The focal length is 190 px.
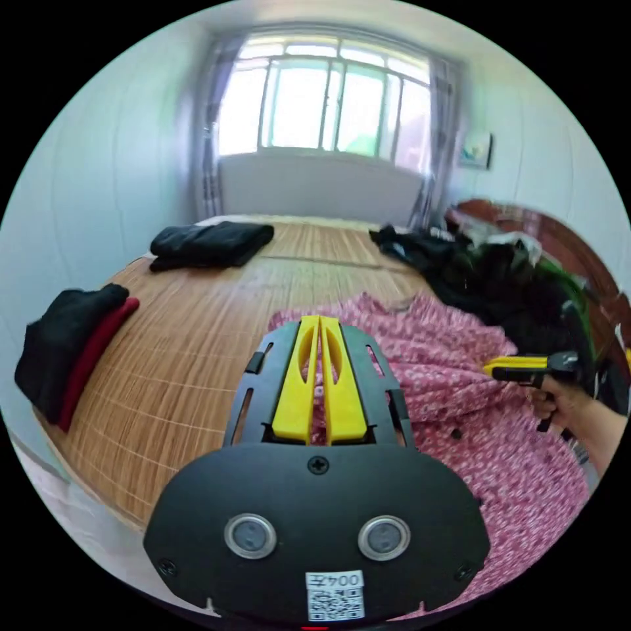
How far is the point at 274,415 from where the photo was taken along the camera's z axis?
0.217 feet

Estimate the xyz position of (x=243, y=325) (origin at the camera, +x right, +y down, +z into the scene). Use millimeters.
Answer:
(-166, 8, 397)

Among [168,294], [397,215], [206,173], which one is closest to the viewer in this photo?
[168,294]

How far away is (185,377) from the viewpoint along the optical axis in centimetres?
27.9

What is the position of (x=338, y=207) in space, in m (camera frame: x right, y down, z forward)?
(0.258, -1.355, 1.943)

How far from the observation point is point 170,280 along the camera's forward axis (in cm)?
51.9

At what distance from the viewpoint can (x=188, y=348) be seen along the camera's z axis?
1.079 feet

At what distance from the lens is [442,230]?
166.9cm

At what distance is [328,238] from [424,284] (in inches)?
21.91

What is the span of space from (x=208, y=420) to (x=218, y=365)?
0.108 m

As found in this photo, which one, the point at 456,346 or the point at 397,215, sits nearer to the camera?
the point at 456,346

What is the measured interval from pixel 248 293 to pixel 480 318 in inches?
28.85

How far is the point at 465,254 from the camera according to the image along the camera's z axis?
613mm

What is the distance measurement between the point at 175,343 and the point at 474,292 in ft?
3.103

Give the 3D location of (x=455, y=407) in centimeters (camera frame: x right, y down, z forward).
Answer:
(19.8, 12.3, 20.3)

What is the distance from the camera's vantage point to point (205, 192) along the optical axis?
1620 millimetres

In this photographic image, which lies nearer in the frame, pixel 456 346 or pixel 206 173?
pixel 456 346

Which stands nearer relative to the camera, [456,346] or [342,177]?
[456,346]

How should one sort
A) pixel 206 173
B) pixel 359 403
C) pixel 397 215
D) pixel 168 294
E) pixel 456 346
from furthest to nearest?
pixel 397 215 → pixel 206 173 → pixel 168 294 → pixel 456 346 → pixel 359 403

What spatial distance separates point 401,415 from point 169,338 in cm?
46.1

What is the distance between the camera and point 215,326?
1.269 ft

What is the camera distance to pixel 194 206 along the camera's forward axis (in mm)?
1710

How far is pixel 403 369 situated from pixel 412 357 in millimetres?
29
